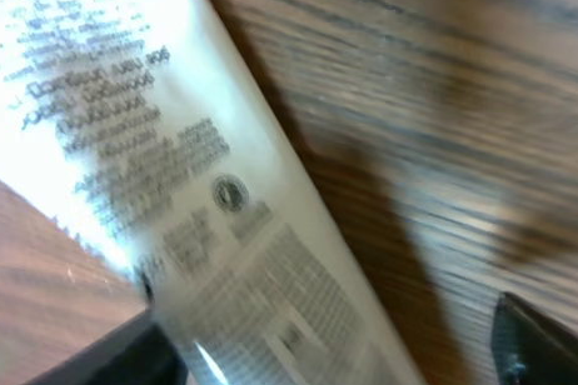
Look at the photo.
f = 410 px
- From where this photo was taken, how far away is the white tube at <108, 110>?
a: 70 mm
b: 117 mm
c: 43 mm
- a
- sideways and vertical correction to aim the gripper at the white tube at <108, 110>?
a: 41 mm to the right and 51 mm down
b: 41 mm to the right and 51 mm up
c: 41 mm to the left and 51 mm down
d: 41 mm to the left and 51 mm up
- d
